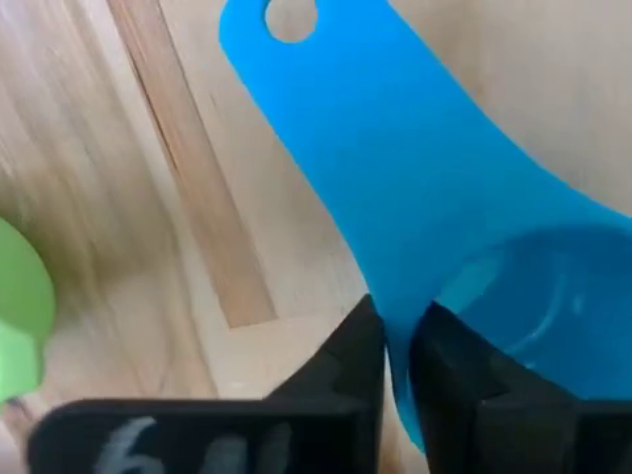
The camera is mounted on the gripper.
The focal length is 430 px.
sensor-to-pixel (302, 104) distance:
3 inches
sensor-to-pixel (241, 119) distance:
5 inches
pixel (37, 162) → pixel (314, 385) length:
4 inches
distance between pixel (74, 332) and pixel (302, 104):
4 inches
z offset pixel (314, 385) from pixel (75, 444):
1 inch
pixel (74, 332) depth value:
6 inches
